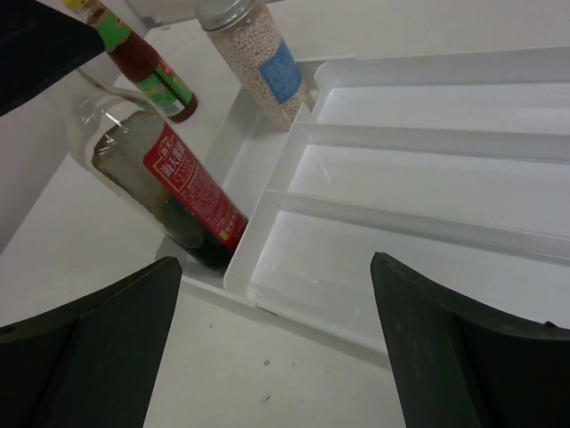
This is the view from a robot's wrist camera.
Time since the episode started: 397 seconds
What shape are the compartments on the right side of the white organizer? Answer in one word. Rectangular
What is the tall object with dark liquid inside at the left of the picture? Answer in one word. Bottle
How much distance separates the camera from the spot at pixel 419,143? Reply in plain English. I'd say 12.4 inches.
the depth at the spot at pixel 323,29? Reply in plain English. Roughly 18.4 inches from the viewpoint.
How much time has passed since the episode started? 397 seconds have passed since the episode started.
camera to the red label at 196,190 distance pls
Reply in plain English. Roughly 10.6 inches from the viewpoint.
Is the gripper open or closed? It is open
